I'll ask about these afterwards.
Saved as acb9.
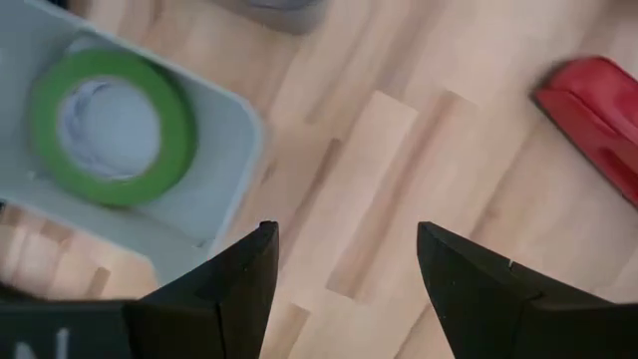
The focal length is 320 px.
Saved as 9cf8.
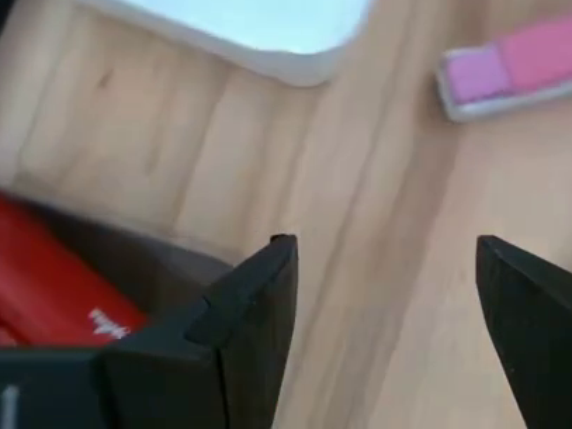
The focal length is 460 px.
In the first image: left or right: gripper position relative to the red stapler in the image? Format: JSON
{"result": "left"}
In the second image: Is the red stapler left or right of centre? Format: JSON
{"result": "left"}
